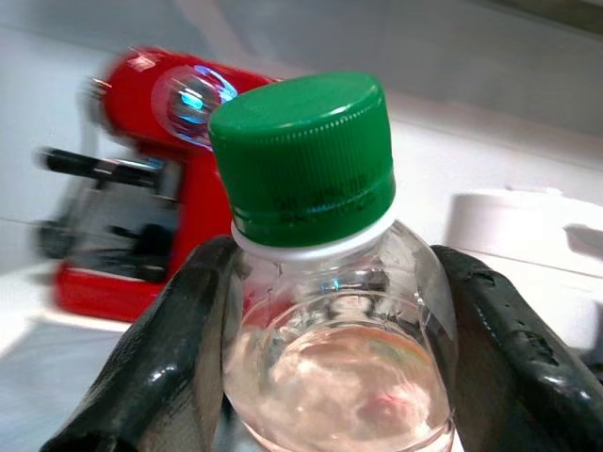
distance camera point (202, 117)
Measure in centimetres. Close to 38.0 centimetres.
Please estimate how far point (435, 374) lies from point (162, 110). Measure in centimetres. About 37.0 centimetres.
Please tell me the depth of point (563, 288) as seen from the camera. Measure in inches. I'd say 15.4 inches.
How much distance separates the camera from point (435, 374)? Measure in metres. Its depth is about 0.084 metres.
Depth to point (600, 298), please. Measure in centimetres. Approximately 39.3 centimetres.
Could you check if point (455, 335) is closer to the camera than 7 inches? Yes.
